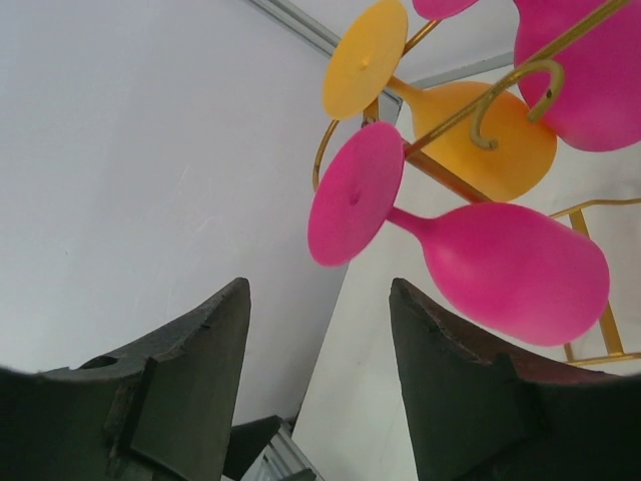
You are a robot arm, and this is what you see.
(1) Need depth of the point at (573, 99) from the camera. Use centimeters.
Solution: approximately 23.3 centimeters
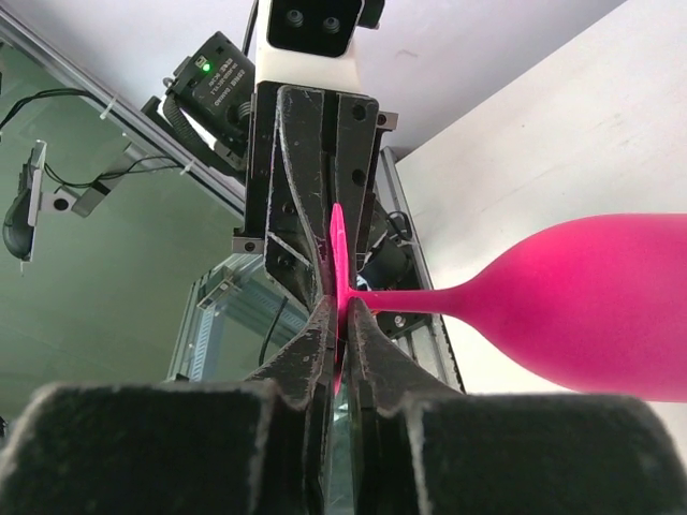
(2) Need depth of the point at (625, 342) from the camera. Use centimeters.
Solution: approximately 14.7 centimeters
